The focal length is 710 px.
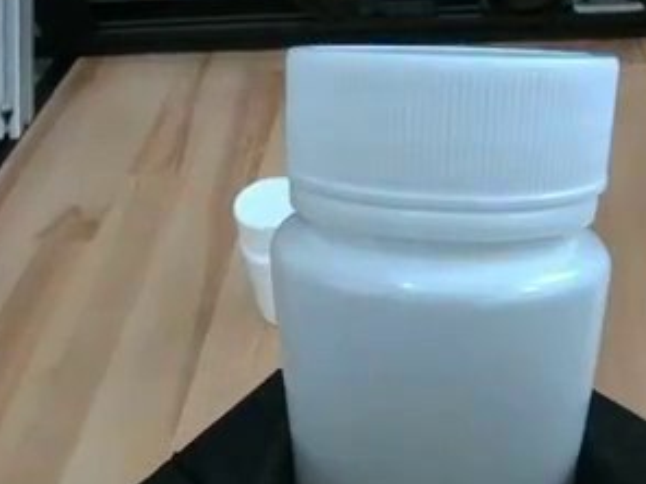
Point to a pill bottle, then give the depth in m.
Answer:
[448,334], 0.064 m

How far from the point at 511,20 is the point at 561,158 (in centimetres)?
50.2

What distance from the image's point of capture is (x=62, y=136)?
0.523 metres

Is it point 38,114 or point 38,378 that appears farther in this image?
point 38,114

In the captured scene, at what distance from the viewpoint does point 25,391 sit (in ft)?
1.183

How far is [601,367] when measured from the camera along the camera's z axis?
0.321 metres

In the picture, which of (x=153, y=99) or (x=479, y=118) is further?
(x=153, y=99)

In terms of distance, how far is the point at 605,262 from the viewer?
70 mm

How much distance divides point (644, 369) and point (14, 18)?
0.481m

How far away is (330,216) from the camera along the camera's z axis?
0.223 ft

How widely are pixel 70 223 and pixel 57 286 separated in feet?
0.177

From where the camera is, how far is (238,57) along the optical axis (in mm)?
570

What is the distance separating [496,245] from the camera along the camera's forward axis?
63mm

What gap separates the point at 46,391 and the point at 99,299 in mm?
61

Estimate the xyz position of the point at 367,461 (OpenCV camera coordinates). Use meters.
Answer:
(0.005, 0.022, 0.071)

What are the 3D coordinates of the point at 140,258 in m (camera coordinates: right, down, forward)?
(-0.104, 0.010, 0.418)

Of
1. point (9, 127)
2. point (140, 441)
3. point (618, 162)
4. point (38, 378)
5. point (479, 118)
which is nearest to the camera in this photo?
point (479, 118)

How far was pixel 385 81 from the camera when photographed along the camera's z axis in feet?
0.205
